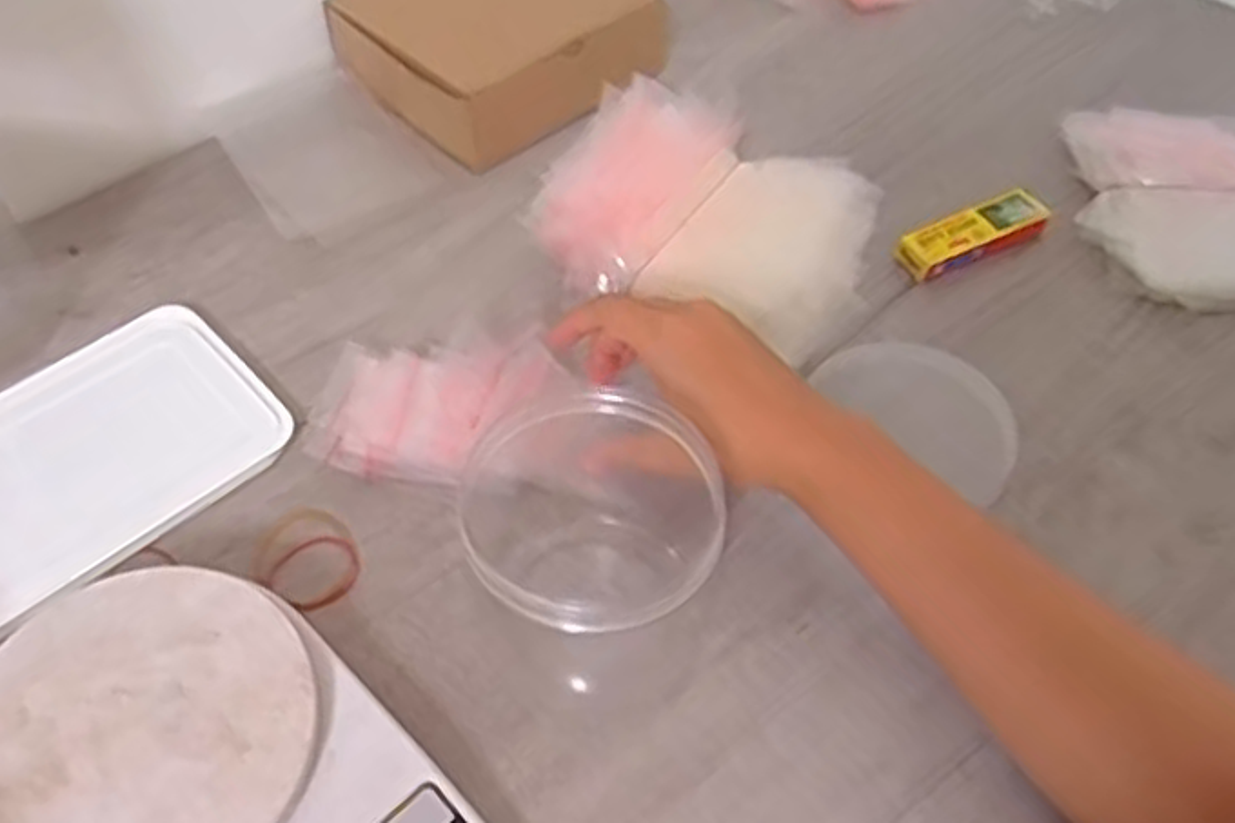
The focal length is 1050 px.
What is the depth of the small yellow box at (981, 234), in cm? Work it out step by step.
Opposite edges: (898, 263), (1045, 204)
Physical size: about 8.6 cm
Size in the image = sqrt((1045 - 898)^2 + (263 - 204)^2) = 158 px
Depth = focal length * physical size / size in the image = 1050 * 8.6 / 158 = 57.2 cm
